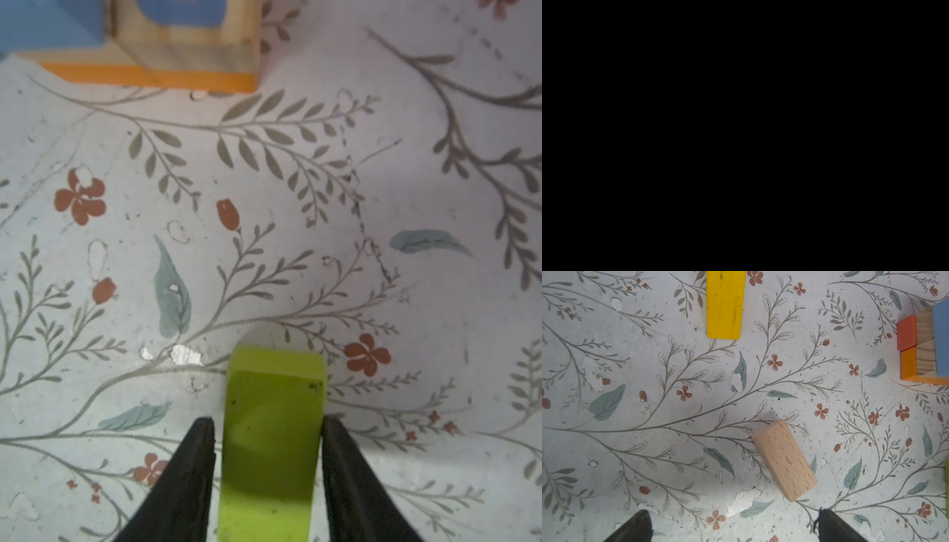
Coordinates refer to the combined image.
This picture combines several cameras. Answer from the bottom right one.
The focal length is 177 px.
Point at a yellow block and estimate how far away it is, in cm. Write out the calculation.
Position in the image: (724, 301)
Edges: (707, 300), (743, 301)
Size in the image = sqrt((743 - 707)^2 + (301 - 300)^2) = 36 px
True size ≈ 2.9 cm
Distance from the camera = focal length * true size / size in the image = 177 * 2.9 / 36 = 14.3 cm
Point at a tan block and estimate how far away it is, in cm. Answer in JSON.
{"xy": [784, 459], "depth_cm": 14.7}
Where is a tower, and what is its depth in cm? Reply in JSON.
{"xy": [942, 342], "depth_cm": 15.3}
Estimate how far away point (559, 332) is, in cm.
14.0
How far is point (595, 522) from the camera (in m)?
0.136
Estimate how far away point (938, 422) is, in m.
0.191
